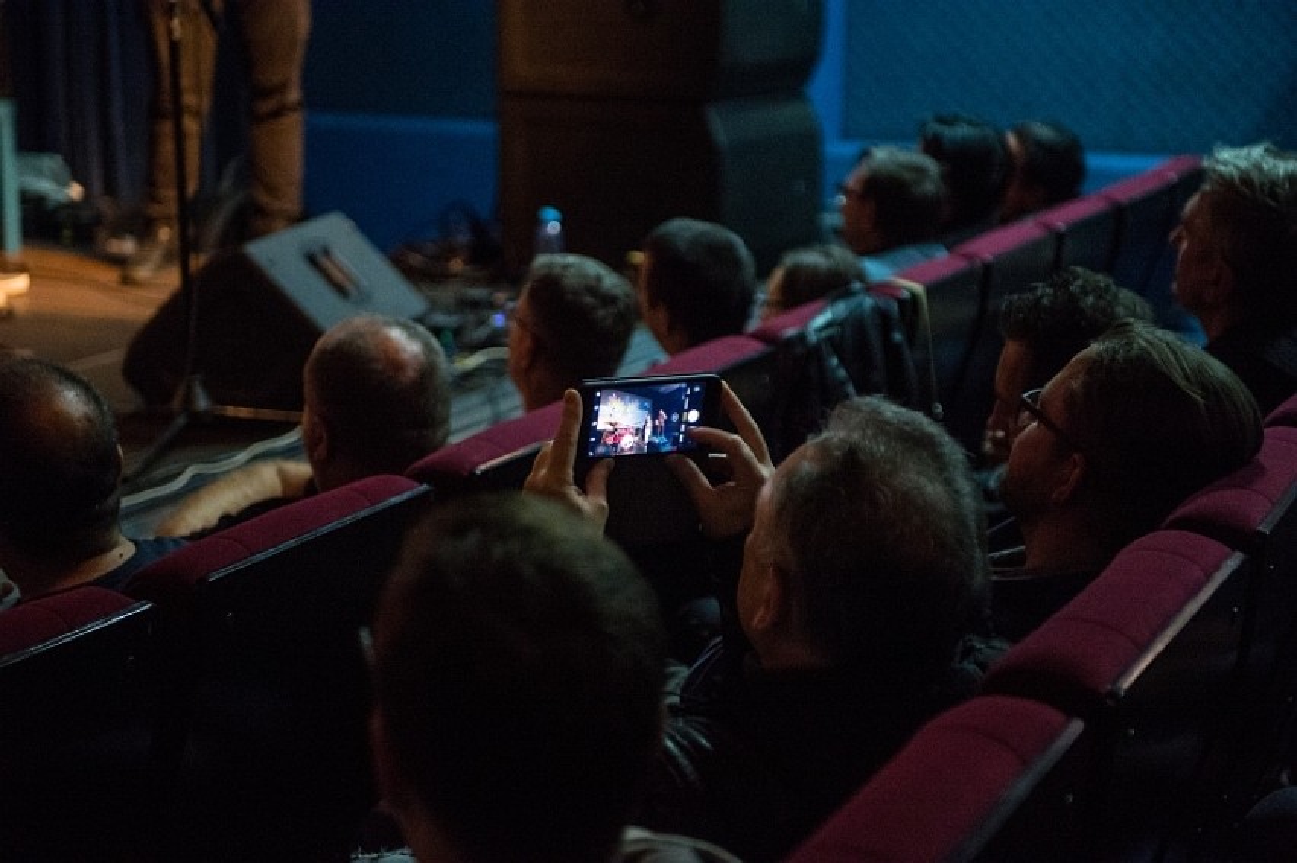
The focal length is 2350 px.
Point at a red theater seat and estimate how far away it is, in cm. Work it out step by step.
Location: (1000, 279)
Opposite edges: (961, 440), (1022, 221)
Size in the image = sqrt((1022 - 961)^2 + (440 - 221)^2) = 227 px
Actual size: about 33.6 cm
Depth = focal length * actual size / size in the image = 2350 * 33.6 / 227 = 347.8 cm
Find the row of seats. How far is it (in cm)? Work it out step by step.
Location: (933, 320)
Opposite edges: (434, 484), (1195, 186)
Size in the image = sqrt((1195 - 434)^2 + (484 - 186)^2) = 817 px
Actual size: about 117.4 cm
Depth = focal length * actual size / size in the image = 2350 * 117.4 / 817 = 337.7 cm
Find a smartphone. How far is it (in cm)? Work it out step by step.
Location: (646, 414)
Opposite edges: (582, 426), (719, 401)
Size in the image = sqrt((719 - 582)^2 + (426 - 401)^2) = 139 px
Actual size: about 13.5 cm
Depth = focal length * actual size / size in the image = 2350 * 13.5 / 139 = 228.2 cm
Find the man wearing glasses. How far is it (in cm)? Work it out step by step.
Location: (1110, 461)
Opposite edges: (994, 617), (1201, 352)
Size in the image = sqrt((1201 - 994)^2 + (617 - 352)^2) = 336 px
Actual size: about 33.4 cm
Depth = focal length * actual size / size in the image = 2350 * 33.4 / 336 = 233.6 cm
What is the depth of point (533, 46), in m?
5.138
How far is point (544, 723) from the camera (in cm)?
160.8
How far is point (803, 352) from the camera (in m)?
2.863
